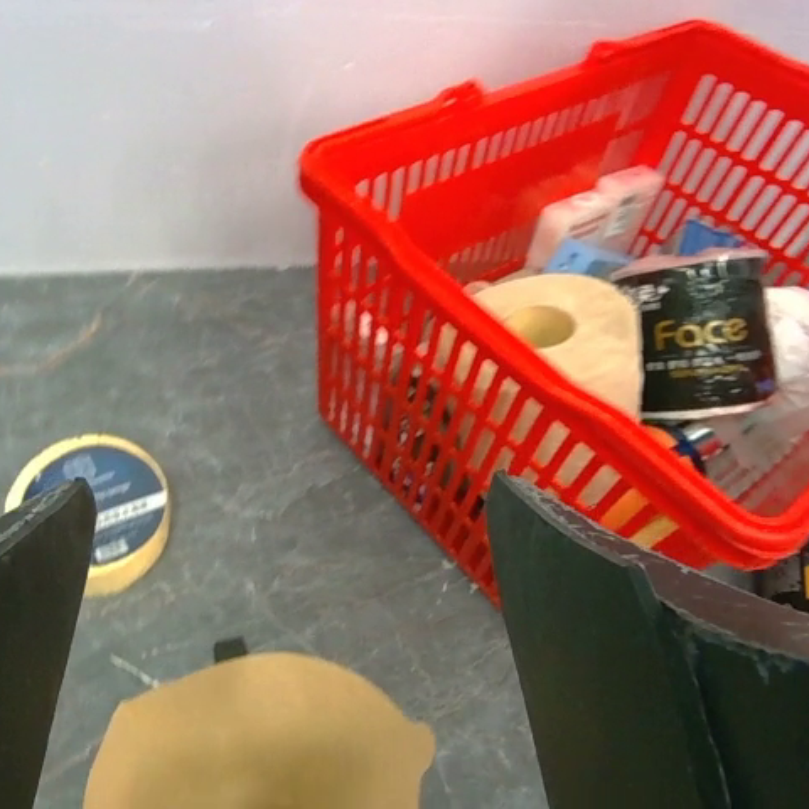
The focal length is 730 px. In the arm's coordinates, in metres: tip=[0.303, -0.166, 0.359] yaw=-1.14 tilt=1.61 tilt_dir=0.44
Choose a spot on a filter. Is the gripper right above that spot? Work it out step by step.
Filter: at (255, 740)
Spot straight below the gripper: (247, 766)
Error right in the picture ~ 0.003 m
Error up in the picture ~ 0.007 m
Picture right, in the arm's axes = (cos(yaw), sin(yaw)) = (cos(-1.14), sin(-1.14)) = (0.418, -0.909)
Picture up, in the arm's axes = (-sin(yaw), cos(yaw)) = (0.909, 0.418)
Move = error right * picture right + error up * picture up = 0.003 * (0.418, -0.909) + 0.007 * (0.909, 0.418) = (0.008, 0.000) m
New position = tip + move = (0.303, -0.166) + (0.008, 0.000) = (0.311, -0.166) m
Distance to move = sqrt(0.008**2 + 0.000**2) = 0.008 m
Lined up (within 0.02 m)? 0.008 < 0.02, so yes
